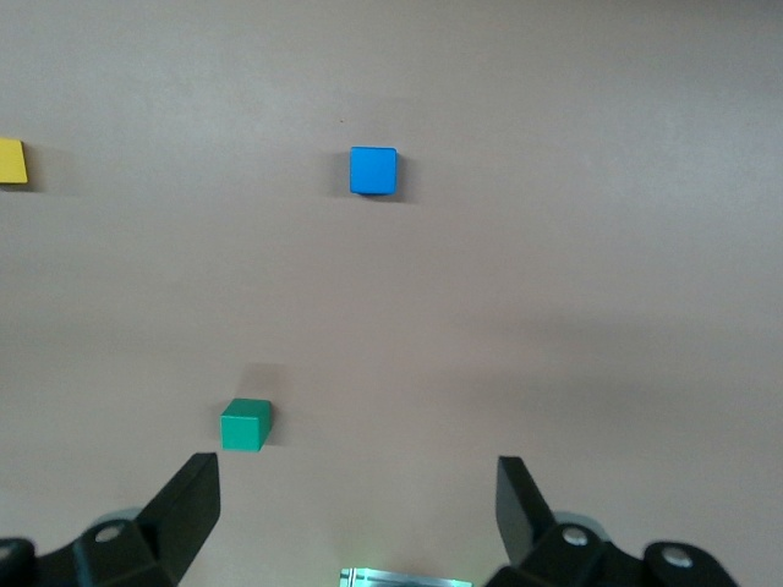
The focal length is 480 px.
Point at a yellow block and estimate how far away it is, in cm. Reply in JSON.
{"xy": [10, 162], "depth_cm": 55.4}
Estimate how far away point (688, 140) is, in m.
0.555
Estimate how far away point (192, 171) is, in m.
0.572
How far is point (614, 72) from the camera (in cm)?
54.0
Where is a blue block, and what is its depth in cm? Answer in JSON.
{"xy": [373, 170], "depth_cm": 52.0}
